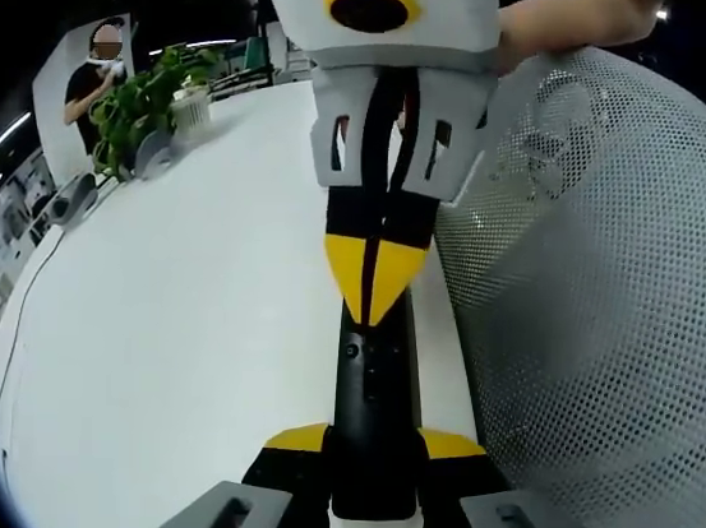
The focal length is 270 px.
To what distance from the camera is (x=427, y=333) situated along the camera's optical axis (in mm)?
153

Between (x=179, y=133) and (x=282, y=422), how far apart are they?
0.621m

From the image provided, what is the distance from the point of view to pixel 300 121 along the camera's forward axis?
1.637 ft

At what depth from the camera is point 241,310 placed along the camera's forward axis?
6.85 inches

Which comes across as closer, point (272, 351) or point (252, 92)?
point (272, 351)

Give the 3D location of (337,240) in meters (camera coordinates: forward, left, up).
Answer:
(0.121, 0.007, 0.011)

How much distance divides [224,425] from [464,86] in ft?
0.657

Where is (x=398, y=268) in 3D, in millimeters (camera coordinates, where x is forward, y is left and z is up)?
(114, -20, -2)

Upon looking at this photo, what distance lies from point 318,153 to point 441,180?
2.17 inches

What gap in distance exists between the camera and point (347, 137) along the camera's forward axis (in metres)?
0.108

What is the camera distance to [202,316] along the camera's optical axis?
0.172 m

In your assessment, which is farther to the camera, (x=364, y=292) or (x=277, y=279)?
(x=277, y=279)

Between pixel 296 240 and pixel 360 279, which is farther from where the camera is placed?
pixel 296 240

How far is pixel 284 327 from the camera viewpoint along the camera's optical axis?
0.535 feet

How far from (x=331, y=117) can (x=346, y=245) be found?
0.059 metres

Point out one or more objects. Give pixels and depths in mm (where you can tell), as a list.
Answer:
- white table [185, 323]: 169 mm
- potted plant [141, 100]
- black remote control [372, 393]: 113 mm

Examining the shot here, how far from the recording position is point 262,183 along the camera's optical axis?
304 millimetres

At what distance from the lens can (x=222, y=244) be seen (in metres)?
0.227
